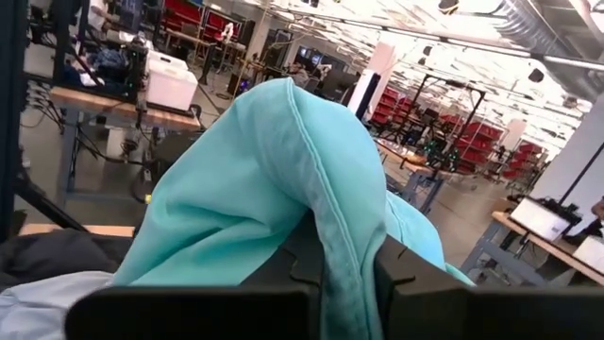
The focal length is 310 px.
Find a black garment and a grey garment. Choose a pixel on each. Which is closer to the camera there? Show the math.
Black garment: pixel (41, 256), depth ≈ 55.0 cm
Grey garment: pixel (36, 302), depth ≈ 48.9 cm
Comparison: 48.9 < 55.0
Closer: grey garment
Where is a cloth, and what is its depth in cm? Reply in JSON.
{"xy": [284, 160], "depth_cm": 9.5}
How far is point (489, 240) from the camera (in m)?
3.103
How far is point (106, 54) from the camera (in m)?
2.053
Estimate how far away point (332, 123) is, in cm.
9.9
